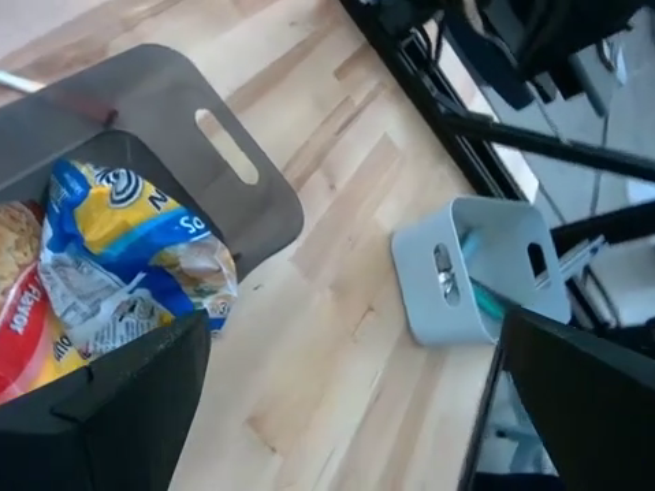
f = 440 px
1. Suppose a check flags an error unless the slotted handle at pixel (x=223, y=162) sits left of the gripper from the camera's view. Would the check pass?
yes
2. Suppose someone nudged the slotted handle at pixel (x=223, y=162) closer to the gripper. In the camera's view, would it shift right or left?
right
